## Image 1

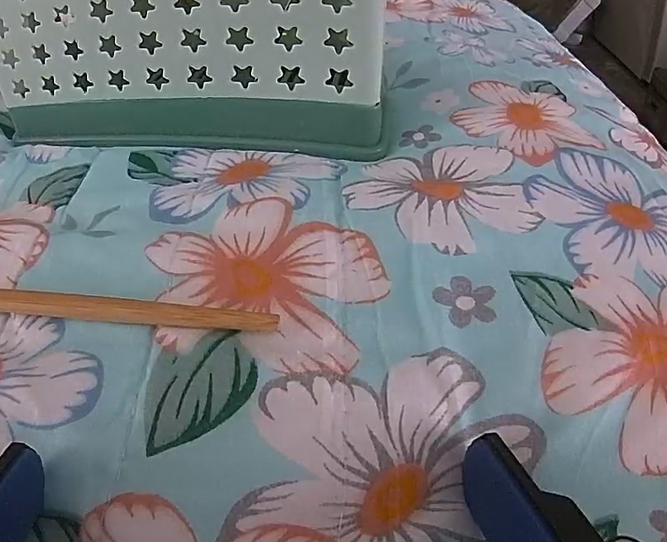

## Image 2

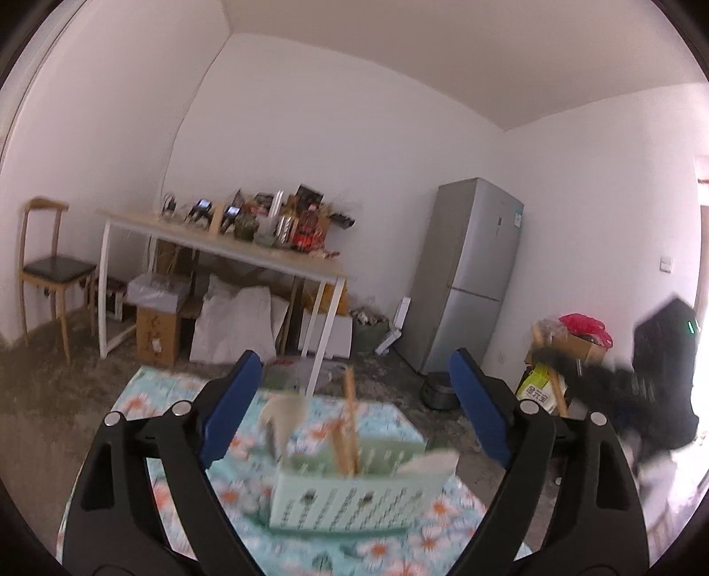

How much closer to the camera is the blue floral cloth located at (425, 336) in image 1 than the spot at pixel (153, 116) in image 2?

1.249 metres

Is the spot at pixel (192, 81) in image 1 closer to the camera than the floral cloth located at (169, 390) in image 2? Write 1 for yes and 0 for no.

1

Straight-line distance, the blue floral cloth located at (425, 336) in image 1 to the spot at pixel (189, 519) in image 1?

0.073 metres

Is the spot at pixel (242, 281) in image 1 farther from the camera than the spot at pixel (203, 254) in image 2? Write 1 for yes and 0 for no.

0

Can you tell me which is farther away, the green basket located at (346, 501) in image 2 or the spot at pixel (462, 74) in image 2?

the spot at pixel (462, 74) in image 2

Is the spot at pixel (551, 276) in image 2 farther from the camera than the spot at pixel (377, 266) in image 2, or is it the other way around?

the spot at pixel (377, 266) in image 2

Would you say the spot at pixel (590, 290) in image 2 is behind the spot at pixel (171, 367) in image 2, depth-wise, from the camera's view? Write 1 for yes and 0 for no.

1

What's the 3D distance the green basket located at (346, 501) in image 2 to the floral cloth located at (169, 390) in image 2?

0.359 metres

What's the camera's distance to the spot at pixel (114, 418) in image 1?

0.110 metres

